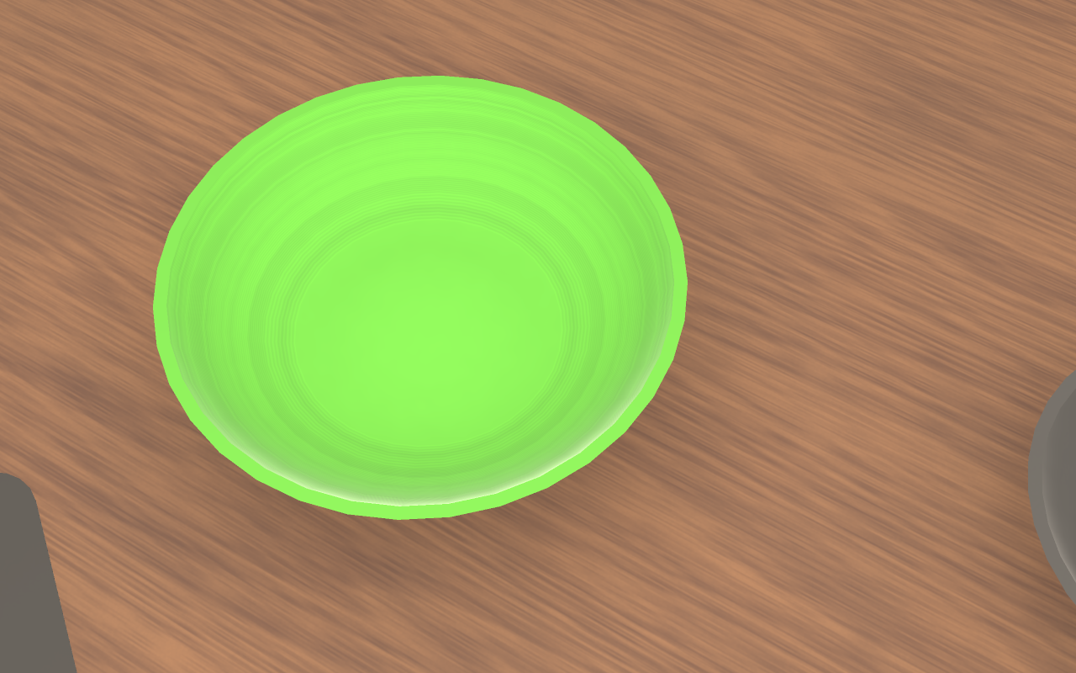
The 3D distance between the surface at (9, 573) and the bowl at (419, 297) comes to 0.11 metres.
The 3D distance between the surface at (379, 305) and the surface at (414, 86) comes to 0.06 metres.
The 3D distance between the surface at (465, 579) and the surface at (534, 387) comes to 0.05 metres.
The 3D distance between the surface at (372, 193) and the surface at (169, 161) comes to 0.06 metres.
